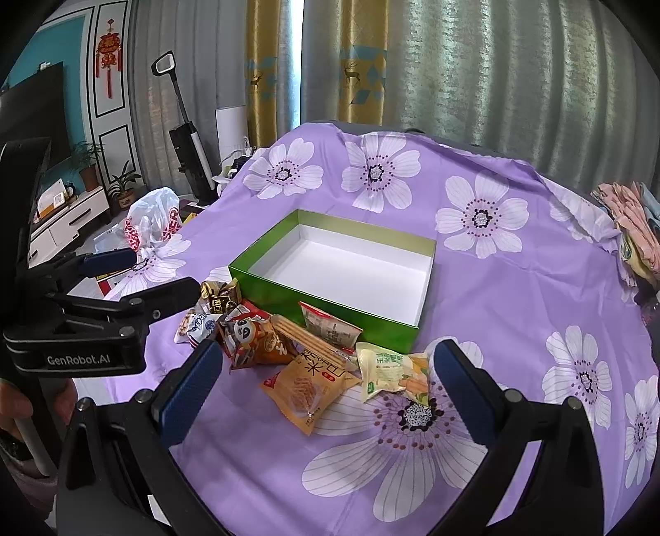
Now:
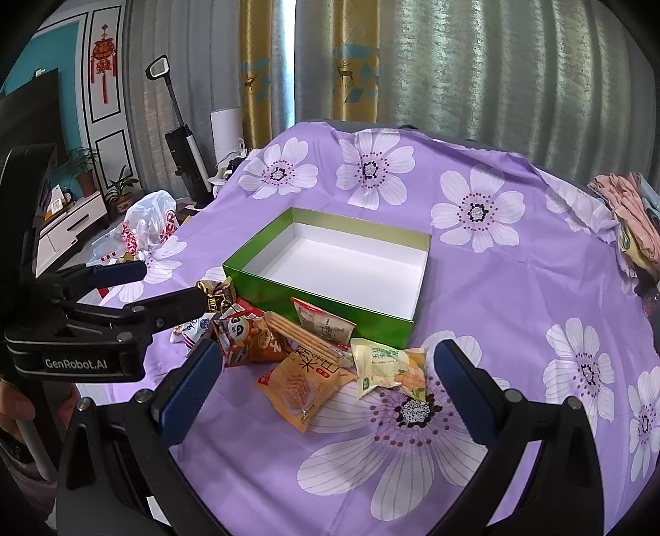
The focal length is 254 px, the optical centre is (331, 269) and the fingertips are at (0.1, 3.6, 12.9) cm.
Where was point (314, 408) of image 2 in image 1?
[319, 411]
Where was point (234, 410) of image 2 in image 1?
[238, 411]
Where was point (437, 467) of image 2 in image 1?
[437, 469]
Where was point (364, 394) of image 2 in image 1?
[368, 398]
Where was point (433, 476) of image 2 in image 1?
[434, 478]
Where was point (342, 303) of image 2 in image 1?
[348, 307]
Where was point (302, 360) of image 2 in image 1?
[308, 363]
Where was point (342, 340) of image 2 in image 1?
[348, 344]
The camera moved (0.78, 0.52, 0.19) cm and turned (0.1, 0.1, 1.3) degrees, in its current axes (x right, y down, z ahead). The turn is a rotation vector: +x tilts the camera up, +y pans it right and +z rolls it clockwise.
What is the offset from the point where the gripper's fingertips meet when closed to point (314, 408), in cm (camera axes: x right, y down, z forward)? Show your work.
In image 1: (319, 411)
Lens distortion: too large to triangulate
Estimated depth ≈ 22.6 cm
Right of the camera ≈ -1.7 cm
Down from the camera ≈ 13.9 cm
Offset = (right, down, depth) - fingertips = (-1.7, 13.9, 22.6) - (0.1, 3.6, 12.9) = (-1.8, 10.3, 9.7) cm
Is that point where the fingertips would close? no
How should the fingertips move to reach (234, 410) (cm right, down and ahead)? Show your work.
In image 1: (238, 411)
Lens distortion: too large to triangulate
Estimated depth ≈ 23.4 cm
Right of the camera ≈ -10.6 cm
Down from the camera ≈ 15.6 cm
Offset = (right, down, depth) - fingertips = (-10.6, 15.6, 23.4) - (0.1, 3.6, 12.9) = (-10.7, 12.0, 10.5) cm
Is that point where the fingertips would close? no
